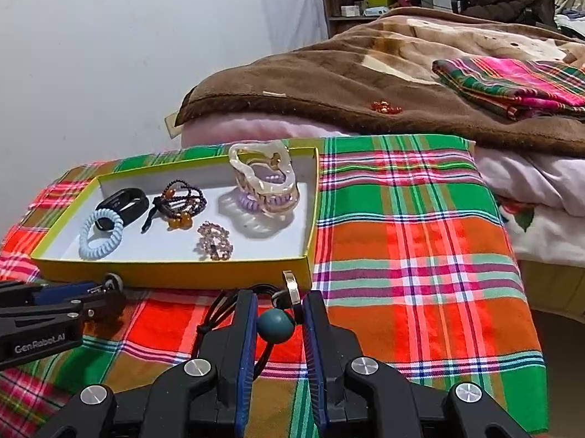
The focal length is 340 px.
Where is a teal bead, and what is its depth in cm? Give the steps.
Position in the image: (274, 325)
Edge pixels: (262, 339), (287, 314)
Size in the image = √((287 − 262)² + (339 − 314)²) = 35 px
Physical size ≈ 1.2 cm
Distance = focal length × physical size / size in the image = 340 × 1.2 / 35 = 11.7 cm
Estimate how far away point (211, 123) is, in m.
0.57
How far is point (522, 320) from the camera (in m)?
0.17
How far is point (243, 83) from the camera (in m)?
0.58
